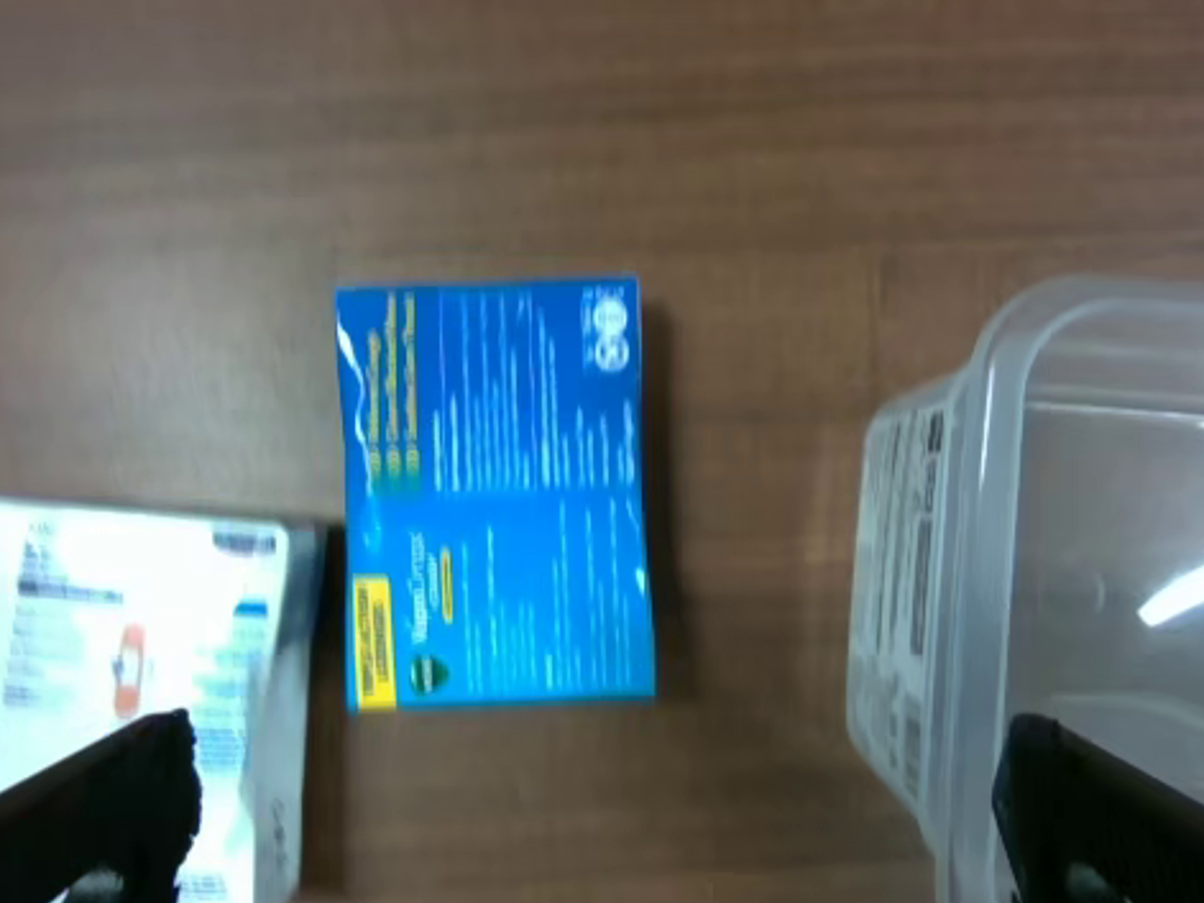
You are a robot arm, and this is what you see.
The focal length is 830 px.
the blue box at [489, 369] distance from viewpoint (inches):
8.6
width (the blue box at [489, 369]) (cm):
7.6
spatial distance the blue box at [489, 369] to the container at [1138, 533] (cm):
19.9
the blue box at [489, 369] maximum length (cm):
10.9
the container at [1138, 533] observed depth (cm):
24.9
